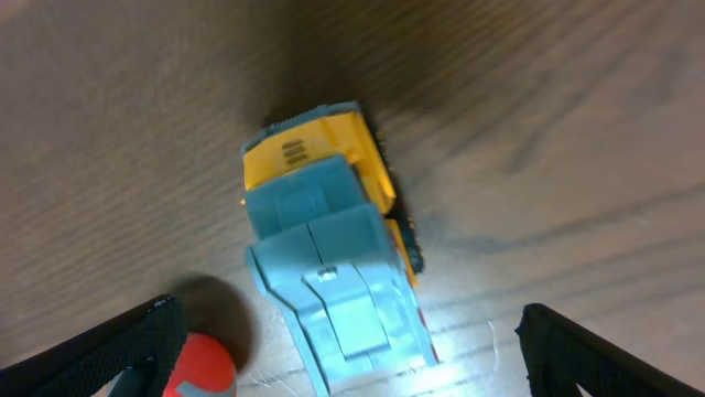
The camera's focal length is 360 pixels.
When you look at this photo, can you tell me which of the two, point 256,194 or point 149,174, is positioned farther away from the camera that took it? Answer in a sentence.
Point 149,174 is farther.

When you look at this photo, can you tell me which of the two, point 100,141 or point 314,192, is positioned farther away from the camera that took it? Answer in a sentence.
Point 100,141 is farther.

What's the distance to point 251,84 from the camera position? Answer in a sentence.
Point 251,84 sits about 0.179m away.

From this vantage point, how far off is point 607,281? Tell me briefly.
Close to 0.184m.

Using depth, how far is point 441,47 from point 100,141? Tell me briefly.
Close to 0.182m.

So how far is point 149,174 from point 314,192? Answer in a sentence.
The distance is about 0.118m.

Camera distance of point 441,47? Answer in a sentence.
The depth is 0.171m.

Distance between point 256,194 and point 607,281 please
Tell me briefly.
Looks like 0.183m.

